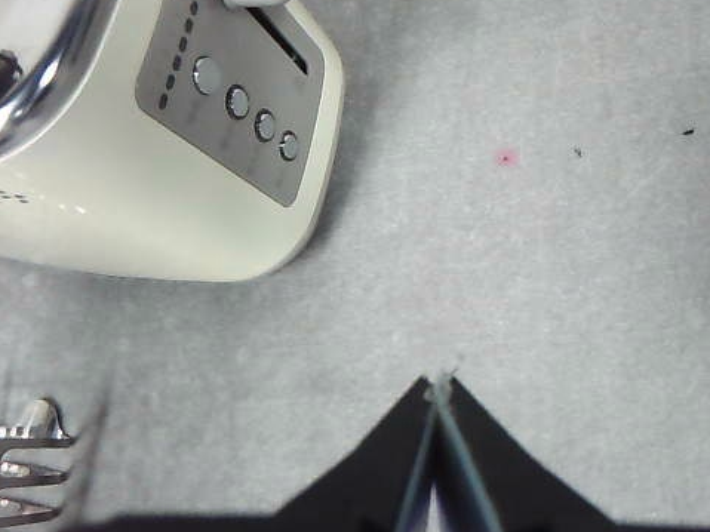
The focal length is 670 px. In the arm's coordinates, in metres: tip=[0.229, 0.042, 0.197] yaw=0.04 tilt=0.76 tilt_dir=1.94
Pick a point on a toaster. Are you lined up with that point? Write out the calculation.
Toaster: pixel (141, 188)
Going straight down, the gripper lands at: (563, 448)
Offset right in the image ≈ -0.131 m
Offset up in the image ≈ 0.083 m
Image right, in the arm's axes = (cos(yaw), sin(yaw)) = (cos(0.04), sin(0.04)) = (0.999, 0.040)
Image up, in the arm's axes = (-sin(yaw), cos(yaw)) = (-0.040, 0.999)
Move = offset right × image right + offset up × image up = -0.131 × (0.999, 0.040) + 0.083 × (-0.040, 0.999) = (-0.134, 0.078) m
Goal = tip + move = (0.229, 0.042) + (-0.134, 0.078) = (0.095, 0.120) m
Length of the move = √((-0.134)² + 0.078²) = 0.155 m
Lined up (within 0.02 m)? 0.155 ≥ 0.02, so no
